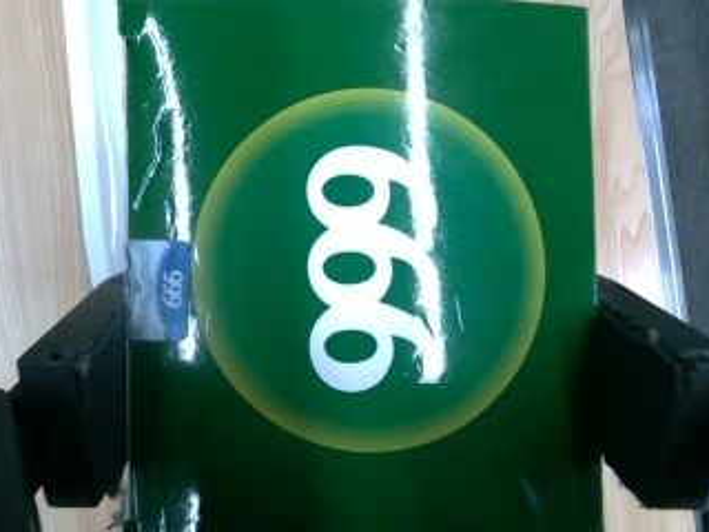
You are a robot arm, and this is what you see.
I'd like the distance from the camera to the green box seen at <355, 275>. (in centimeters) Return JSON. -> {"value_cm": 7.7}
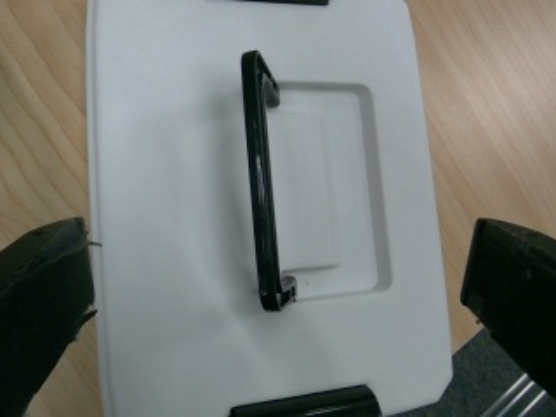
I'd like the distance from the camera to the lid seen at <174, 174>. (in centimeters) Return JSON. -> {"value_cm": 17.2}
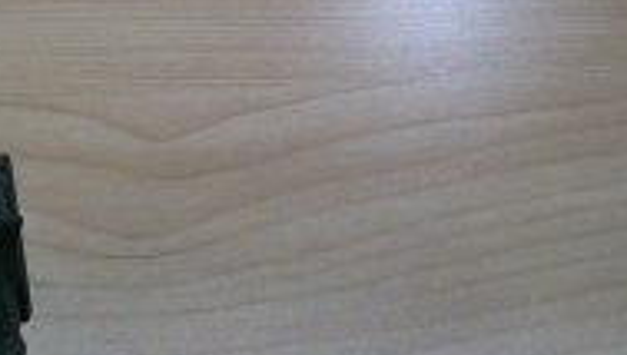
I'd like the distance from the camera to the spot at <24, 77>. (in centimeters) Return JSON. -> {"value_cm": 15.8}
